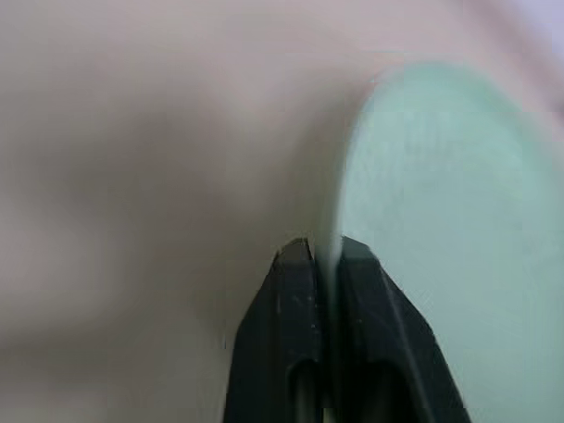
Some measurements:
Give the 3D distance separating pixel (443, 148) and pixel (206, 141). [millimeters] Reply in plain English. The distance of pixel (443, 148) from pixel (206, 141) is about 99 mm.
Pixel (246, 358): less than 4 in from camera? yep
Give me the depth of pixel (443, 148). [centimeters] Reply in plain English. Pixel (443, 148) has a depth from the camera of 15 cm.
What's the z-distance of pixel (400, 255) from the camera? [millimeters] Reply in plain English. Seen from the camera, pixel (400, 255) lies at a depth of 126 mm.
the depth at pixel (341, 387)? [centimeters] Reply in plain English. Pixel (341, 387) is at a depth of 7 cm.
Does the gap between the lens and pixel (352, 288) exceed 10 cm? nope
